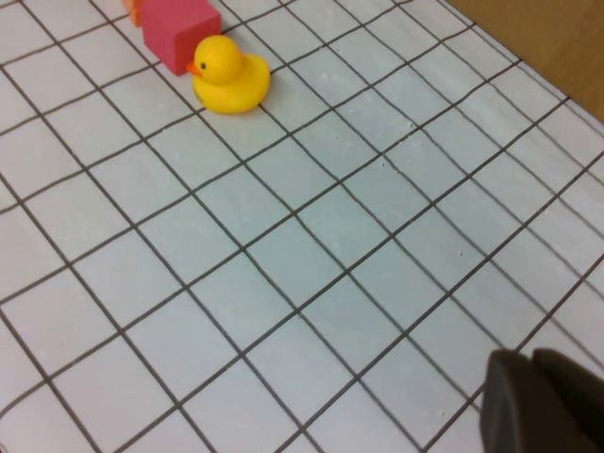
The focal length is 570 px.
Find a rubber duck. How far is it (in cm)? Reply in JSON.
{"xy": [228, 75], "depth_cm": 35.8}
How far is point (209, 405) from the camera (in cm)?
28.6
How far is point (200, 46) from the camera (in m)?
0.355
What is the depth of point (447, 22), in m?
0.465
